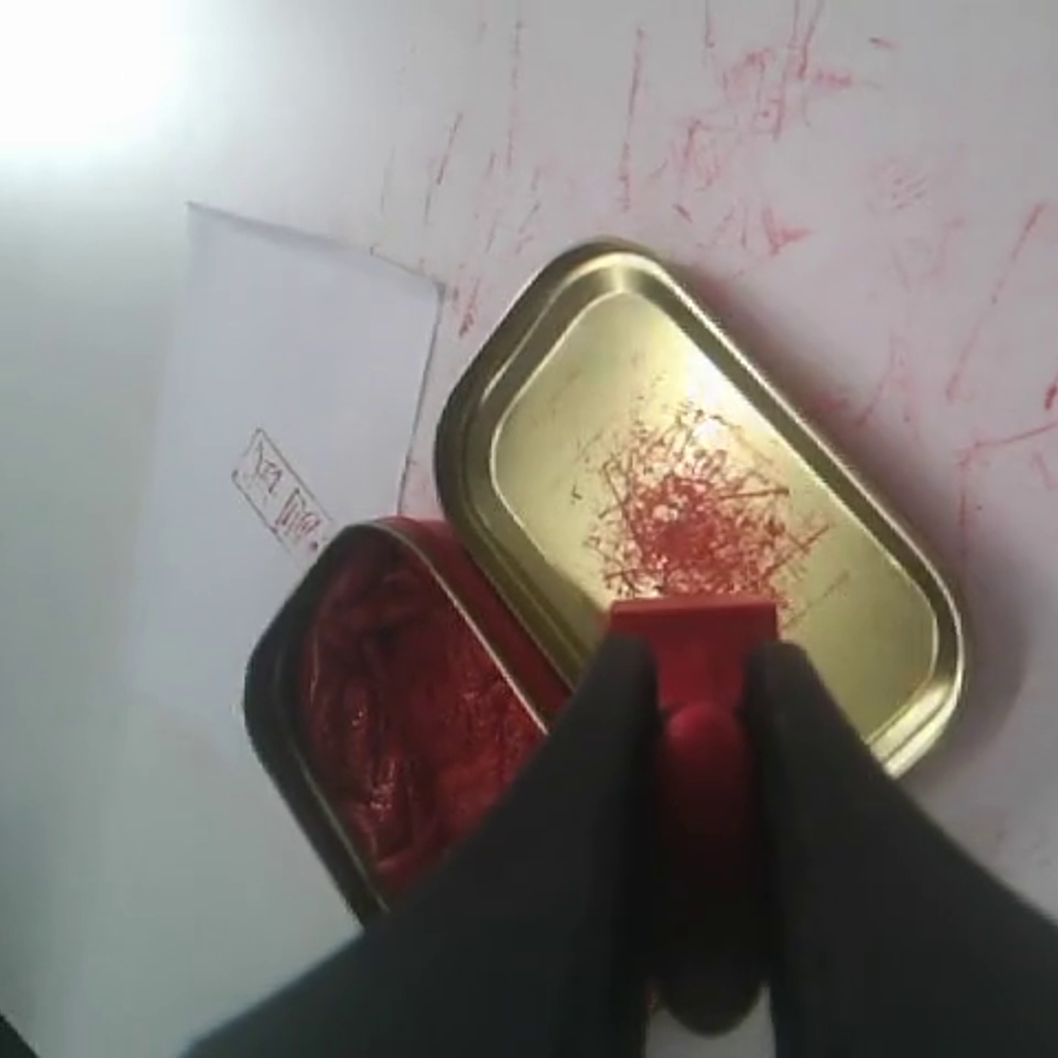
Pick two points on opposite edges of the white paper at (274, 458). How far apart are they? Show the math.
Real size ≈ 14.8 cm
Edge pixels: (217, 740), (319, 239)
Size in pixels = √((319 - 217)² + (740 - 239)²) = 511 px
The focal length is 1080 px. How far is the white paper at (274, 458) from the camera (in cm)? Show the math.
Distance = focal length · real size / size in pixels = 1080 · 14.8 / 511 = 31.3 cm
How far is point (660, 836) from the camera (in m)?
0.101
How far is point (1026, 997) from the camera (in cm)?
6.1
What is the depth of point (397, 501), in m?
0.281
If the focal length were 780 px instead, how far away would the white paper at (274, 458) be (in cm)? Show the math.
Distance = focal length · real size / size in pixels = 780 · 14.8 / 511 = 22.6 cm
